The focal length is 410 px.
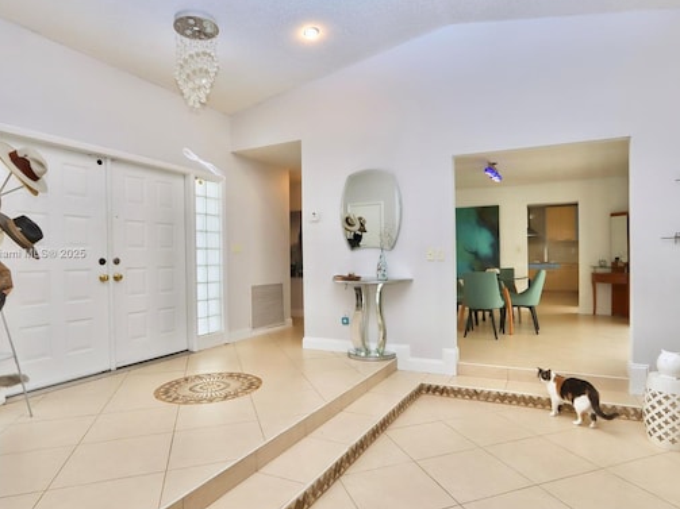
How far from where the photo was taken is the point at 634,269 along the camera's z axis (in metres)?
3.22

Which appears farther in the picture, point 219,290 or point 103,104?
point 219,290

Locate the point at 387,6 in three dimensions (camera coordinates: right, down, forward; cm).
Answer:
(38, -202, 331)

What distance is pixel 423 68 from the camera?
391cm

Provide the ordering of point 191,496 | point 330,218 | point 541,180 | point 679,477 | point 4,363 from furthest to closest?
point 541,180
point 330,218
point 4,363
point 679,477
point 191,496

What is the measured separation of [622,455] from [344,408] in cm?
178

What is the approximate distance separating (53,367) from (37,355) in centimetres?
17

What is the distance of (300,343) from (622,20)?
4.25 meters

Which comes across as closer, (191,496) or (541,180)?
(191,496)

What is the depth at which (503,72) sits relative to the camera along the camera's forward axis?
360 centimetres

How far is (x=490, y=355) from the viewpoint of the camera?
408 cm

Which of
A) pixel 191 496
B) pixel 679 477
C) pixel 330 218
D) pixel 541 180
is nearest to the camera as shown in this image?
pixel 191 496

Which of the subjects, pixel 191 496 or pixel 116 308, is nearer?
pixel 191 496

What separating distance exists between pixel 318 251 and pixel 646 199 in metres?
2.99

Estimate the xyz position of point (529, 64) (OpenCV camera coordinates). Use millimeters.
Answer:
(1635, -1647, 3507)

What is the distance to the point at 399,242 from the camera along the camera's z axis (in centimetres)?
405

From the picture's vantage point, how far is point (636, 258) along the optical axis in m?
3.21

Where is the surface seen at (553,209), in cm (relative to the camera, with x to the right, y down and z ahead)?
(485, -101, 922)

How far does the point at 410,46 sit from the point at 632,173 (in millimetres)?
2265

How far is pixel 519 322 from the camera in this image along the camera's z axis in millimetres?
5857

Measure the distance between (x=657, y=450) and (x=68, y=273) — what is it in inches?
176

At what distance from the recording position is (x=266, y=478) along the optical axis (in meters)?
2.10

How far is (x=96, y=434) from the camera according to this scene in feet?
7.94
